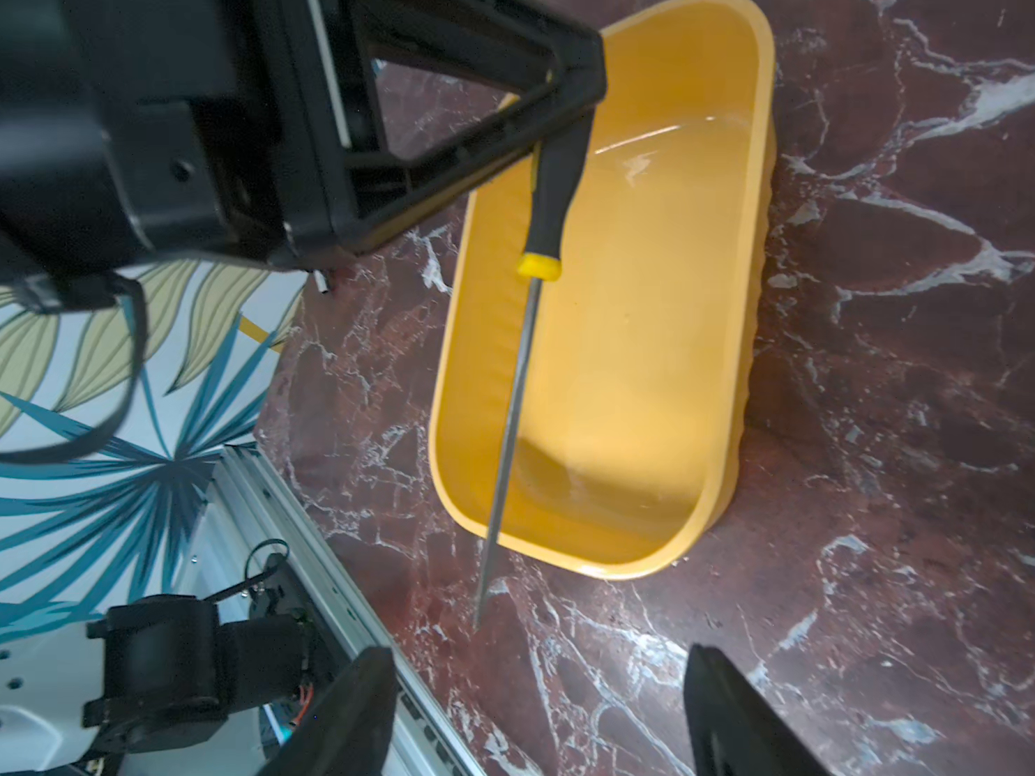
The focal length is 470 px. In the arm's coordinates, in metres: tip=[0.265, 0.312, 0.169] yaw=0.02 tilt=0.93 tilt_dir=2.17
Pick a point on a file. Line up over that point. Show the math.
File: pixel (538, 266)
Spot straight below the gripper: (739, 602)
Error right in the image ≈ -0.011 m
Error up in the image ≈ 0.096 m
Image right, in the arm's axes = (cos(yaw), sin(yaw)) = (cos(0.02), sin(0.02)) = (1.000, 0.020)
Image up, in the arm's axes = (-sin(yaw), cos(yaw)) = (-0.020, 1.000)
Move = error right * image right + error up * image up = -0.011 * (1.000, 0.020) + 0.096 * (-0.020, 1.000) = (-0.013, 0.096) m
Goal = tip + move = (0.265, 0.312) + (-0.013, 0.096) = (0.252, 0.408) m
Length of the move = sqrt((-0.013)^2 + 0.096^2) = 0.097 m
Lined up before the move (within 0.02 m)? 0.097 >= 0.02, so no
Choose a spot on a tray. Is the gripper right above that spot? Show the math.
Tray: pixel (610, 569)
Spot straight below the gripper: (739, 602)
Error right in the image ≈ -0.032 m
Error up in the image ≈ 0.015 m
Image right, in the arm's axes = (cos(yaw), sin(yaw)) = (cos(0.02), sin(0.02)) = (1.000, 0.020)
Image up, in the arm's axes = (-sin(yaw), cos(yaw)) = (-0.020, 1.000)
Move = error right * image right + error up * image up = -0.032 * (1.000, 0.020) + 0.015 * (-0.020, 1.000) = (-0.032, 0.014) m
Goal = tip + move = (0.265, 0.312) + (-0.032, 0.014) = (0.233, 0.326) m
Length of the move = sqrt((-0.032)^2 + 0.014^2) = 0.035 m
Lined up (within 0.02 m)? 0.035 >= 0.02, so no
